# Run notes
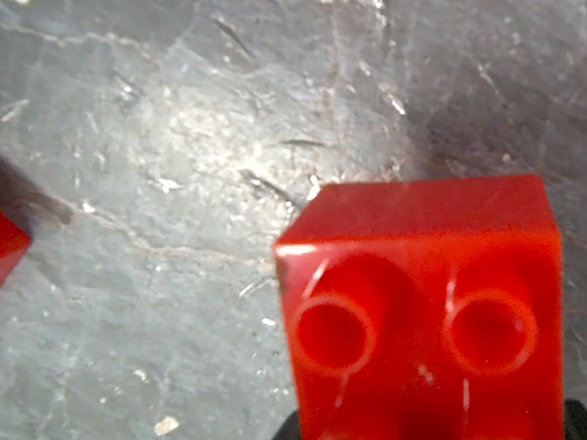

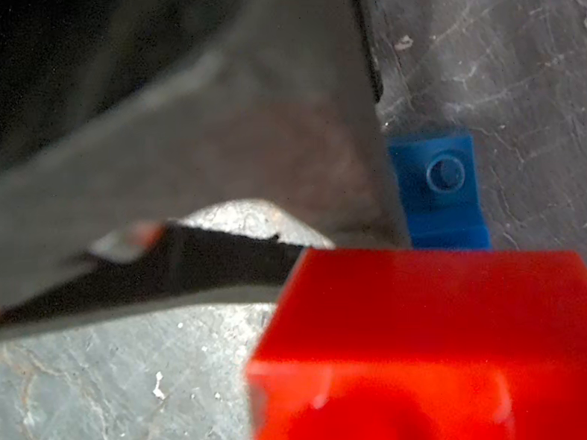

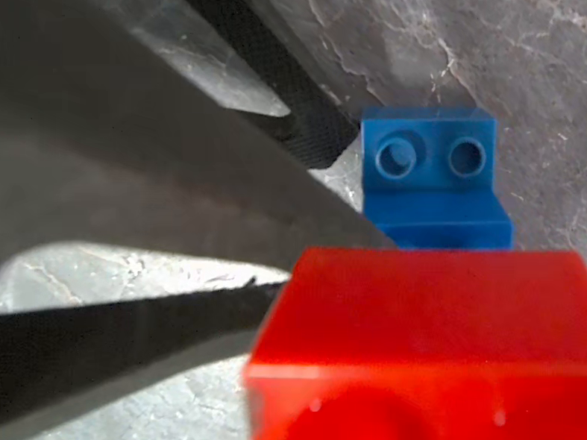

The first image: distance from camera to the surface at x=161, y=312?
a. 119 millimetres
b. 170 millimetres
a
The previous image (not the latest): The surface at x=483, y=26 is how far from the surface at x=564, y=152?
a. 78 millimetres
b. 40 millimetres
b
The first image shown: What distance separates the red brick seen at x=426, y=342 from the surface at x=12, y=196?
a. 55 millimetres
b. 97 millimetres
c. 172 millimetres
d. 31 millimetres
b
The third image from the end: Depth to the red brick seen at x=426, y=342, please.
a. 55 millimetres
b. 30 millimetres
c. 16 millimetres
a
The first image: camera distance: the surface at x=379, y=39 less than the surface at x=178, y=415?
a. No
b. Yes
b
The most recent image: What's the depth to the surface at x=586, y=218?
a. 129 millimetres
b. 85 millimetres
a
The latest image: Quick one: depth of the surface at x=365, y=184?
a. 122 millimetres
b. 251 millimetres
a
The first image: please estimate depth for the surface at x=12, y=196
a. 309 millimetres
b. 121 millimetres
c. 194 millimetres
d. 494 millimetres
b
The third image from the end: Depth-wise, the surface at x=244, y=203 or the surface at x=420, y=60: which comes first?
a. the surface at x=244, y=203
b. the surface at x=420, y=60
b
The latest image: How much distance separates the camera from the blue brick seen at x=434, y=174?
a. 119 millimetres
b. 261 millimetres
a
